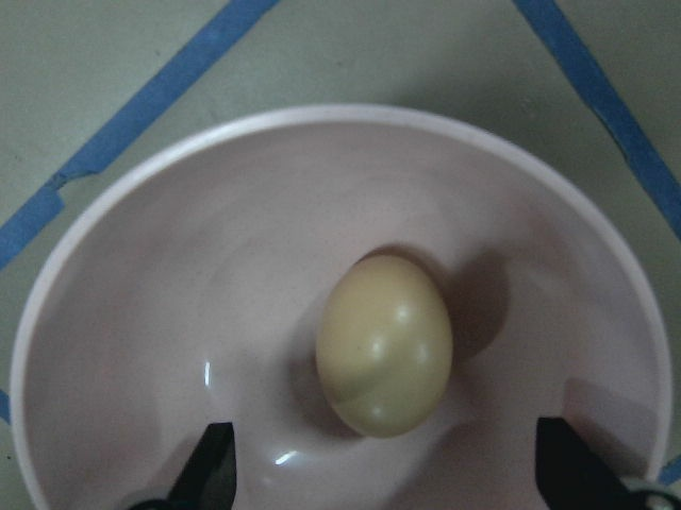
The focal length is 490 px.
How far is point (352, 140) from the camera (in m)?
0.110
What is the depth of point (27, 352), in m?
0.105
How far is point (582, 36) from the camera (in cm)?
15.5
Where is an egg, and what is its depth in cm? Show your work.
Position in the image: (384, 339)
Opposite edges: (384, 255), (384, 437)
Size in the image = 437 - 255 = 182 px
Real size: about 5.5 cm
Depth = focal length * real size / size in the image = 490 * 5.5 / 182 = 14.8 cm
